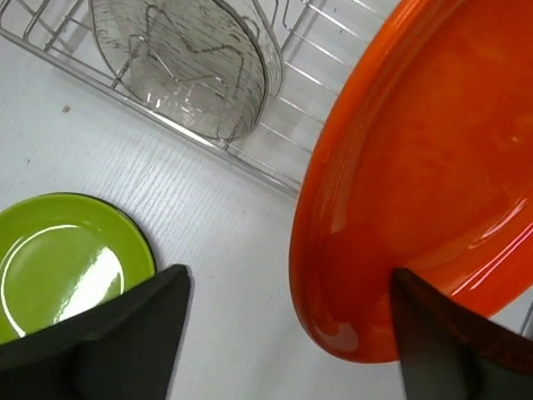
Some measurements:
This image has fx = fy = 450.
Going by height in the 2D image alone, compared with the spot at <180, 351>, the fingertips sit higher.
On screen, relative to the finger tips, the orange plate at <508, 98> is higher.
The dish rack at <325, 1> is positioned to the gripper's right.
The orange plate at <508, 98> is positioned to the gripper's right.
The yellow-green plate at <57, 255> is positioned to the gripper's left.
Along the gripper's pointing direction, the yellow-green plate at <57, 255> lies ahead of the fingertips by 14 cm.
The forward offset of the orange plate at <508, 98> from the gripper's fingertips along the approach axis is 5 cm.
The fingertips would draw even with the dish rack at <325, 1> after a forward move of 37 cm.
